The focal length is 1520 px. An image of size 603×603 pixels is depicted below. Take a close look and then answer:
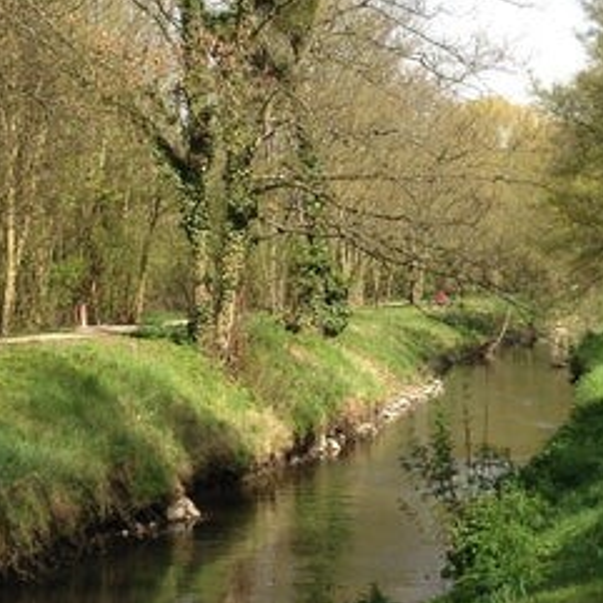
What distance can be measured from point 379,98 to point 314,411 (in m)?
16.5

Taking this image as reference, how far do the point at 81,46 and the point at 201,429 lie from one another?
6449mm

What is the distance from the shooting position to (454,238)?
19.4 m

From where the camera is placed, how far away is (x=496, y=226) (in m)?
61.5

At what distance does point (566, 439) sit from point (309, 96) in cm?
1005

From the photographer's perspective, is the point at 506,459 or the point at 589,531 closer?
the point at 589,531

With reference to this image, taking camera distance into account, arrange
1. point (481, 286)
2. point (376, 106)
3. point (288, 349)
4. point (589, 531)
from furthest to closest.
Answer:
point (376, 106)
point (288, 349)
point (481, 286)
point (589, 531)

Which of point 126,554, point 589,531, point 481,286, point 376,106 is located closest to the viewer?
point 589,531

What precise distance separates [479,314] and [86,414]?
1403 inches

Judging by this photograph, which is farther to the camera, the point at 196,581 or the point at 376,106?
the point at 376,106

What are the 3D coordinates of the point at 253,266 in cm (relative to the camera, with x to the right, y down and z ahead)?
(-122, -88, 3882)

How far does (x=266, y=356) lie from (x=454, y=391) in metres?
13.7

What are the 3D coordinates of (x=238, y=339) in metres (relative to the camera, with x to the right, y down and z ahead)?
(-1.15, 0.70, 27.94)

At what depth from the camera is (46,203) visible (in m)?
32.8

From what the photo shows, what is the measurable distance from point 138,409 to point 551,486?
7.58 meters

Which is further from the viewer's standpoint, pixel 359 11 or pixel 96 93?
pixel 359 11

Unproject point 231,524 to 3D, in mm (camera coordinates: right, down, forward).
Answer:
(-973, 3092, 20864)

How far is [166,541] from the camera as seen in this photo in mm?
19769

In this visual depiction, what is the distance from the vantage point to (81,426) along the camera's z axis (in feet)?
67.2

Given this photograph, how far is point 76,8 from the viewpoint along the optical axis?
75.3 feet

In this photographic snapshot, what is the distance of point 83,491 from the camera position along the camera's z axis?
19264 millimetres

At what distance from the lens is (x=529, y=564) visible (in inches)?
476

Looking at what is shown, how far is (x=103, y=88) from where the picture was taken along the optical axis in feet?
72.6
